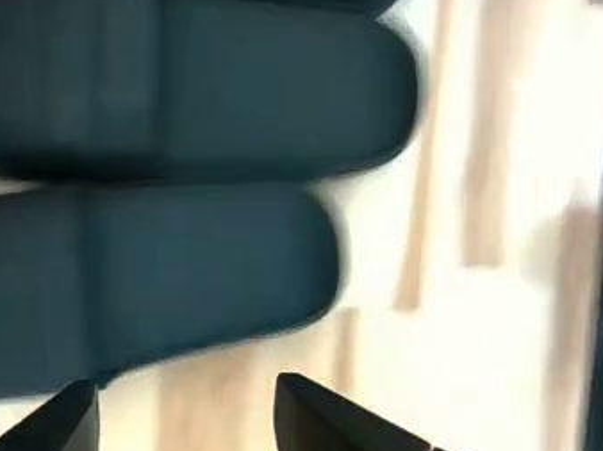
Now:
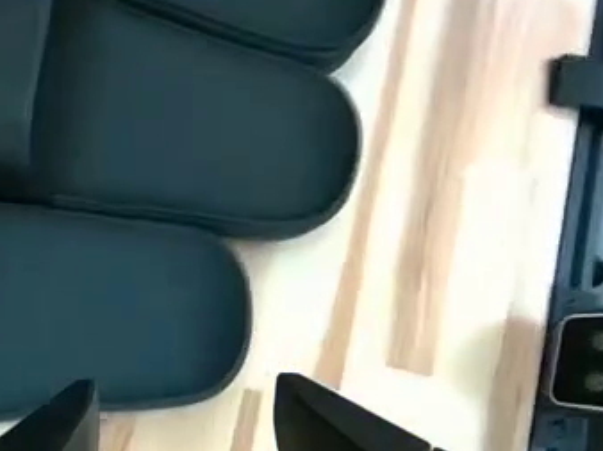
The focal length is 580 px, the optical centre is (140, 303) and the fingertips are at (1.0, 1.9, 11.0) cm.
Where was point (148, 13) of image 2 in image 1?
out of view
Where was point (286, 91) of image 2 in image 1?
[347, 42]
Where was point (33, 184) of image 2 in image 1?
[149, 164]
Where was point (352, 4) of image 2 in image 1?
out of view
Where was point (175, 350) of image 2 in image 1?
[284, 287]
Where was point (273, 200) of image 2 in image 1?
[350, 143]
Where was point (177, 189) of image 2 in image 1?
[267, 148]
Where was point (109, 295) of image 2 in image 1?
[224, 250]
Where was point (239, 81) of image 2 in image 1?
[305, 40]
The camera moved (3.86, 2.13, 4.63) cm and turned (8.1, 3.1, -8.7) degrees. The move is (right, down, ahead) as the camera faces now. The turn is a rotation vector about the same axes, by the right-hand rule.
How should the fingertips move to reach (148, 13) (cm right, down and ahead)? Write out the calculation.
Match in image 1: out of view, so can't triangulate
Depth by eye ≈ 25.4 cm
Right of the camera = (x - centre x) · depth / focal length = (148 - 140) · 25.4 / 580 = 0.4 cm
Down from the camera = (y - centre y) · depth / focal length = (13 - 303) · 25.4 / 580 = -12.7 cm
From the fingertips = (right, down, depth) - fingertips = (0.4, -12.7, 25.4) - (1.0, 1.9, 11.0) = (-0.6, -14.6, 14.4) cm
Is that point where the fingertips would close? no
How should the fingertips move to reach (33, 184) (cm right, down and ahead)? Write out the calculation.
Match in image 1: (149, 164)
Lens distortion: small
Without the rotation = (149, 164) rotated by (-8.1, -3.1, 8.7) degrees = (132, 249)
Disparity in x = 132 - 33 = 99 px
Pixels from centre = 132 - 140 = -8 px
Depth = (focal length · move right - pixels from centre · move ahead) / disparity = (580 · 3.86 - (-8) · 4.63) / 99 = (2238.8 - (-37.04)) / 99 = 2275.84 / 99 = 23.0 cm
Right of the camera = (x - centre x) · depth / focal length = (33 - 140) · 23.0 / 580 = -4.2 cm
Down from the camera = (y - centre y) · depth / focal length = (184 - 303) · 23.0 / 580 = -4.7 cm
From the fingertips = (right, down, depth) - fingertips = (-4.2, -4.7, 23.0) - (1.0, 1.9, 11.0) = (-5.2, -6.6, 12.0) cm
Is that point where the fingertips would close? no
